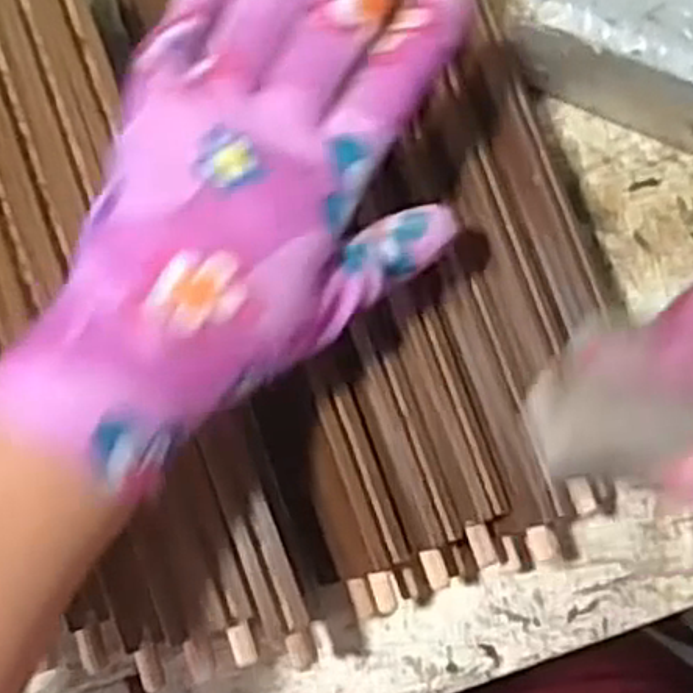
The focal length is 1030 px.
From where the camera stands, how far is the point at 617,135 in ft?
1.459

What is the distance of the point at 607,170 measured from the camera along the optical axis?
44.2 centimetres

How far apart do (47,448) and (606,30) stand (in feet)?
0.829

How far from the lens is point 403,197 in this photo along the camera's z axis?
398 mm

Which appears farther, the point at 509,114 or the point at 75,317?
the point at 509,114

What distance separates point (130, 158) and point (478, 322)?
14.1 cm

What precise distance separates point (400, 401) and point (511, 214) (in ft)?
0.278

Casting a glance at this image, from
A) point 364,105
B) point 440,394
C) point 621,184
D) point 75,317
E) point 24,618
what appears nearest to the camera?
point 24,618

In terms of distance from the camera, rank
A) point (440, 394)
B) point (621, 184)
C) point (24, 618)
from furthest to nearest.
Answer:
1. point (621, 184)
2. point (440, 394)
3. point (24, 618)

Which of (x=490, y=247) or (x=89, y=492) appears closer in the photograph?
(x=89, y=492)

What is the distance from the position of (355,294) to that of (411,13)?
94mm

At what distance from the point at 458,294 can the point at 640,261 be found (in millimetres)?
94

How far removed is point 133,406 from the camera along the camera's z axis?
0.964 ft

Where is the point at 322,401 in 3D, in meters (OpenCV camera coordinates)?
(-0.009, 0.021, 0.386)

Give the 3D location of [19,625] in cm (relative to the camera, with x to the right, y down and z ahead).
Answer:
(-8.2, 7.1, 26.6)

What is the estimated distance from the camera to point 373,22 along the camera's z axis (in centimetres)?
34.0

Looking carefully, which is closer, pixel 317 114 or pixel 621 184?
pixel 317 114

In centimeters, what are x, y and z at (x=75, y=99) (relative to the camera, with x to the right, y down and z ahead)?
(-9.8, -9.0, 39.0)

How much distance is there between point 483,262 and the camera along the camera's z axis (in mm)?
396

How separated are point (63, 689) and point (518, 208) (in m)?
0.259

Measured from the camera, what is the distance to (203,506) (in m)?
0.369

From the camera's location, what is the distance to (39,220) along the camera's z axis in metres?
0.384

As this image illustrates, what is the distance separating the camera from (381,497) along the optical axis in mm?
385
